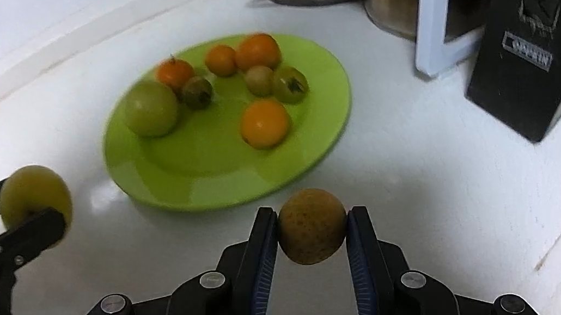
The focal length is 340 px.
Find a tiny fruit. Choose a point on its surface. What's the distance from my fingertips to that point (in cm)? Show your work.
Where the fingertips would meet: pixel (314, 218), depth ≈ 12.9 cm
Tiny fruit: pixel (266, 123), depth ≈ 23.5 cm
Ahead = object depth - fingertip depth = 23.5 - 12.9 = 10.6 cm
Right of the fingertips ≈ -3.3 cm
Down from the fingertips ≈ -3.8 cm
Straight-line distance = √(ahead² + right² + down²) = √(10.6² + (-3.3)² + (-3.8)²) = 11.7 cm
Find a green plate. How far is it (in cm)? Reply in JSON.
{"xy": [202, 168], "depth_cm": 24.2}
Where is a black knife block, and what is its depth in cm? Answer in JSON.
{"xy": [531, 69], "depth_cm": 20.7}
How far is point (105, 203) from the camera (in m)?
0.229
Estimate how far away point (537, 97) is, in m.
0.211
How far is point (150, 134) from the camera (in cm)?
25.7
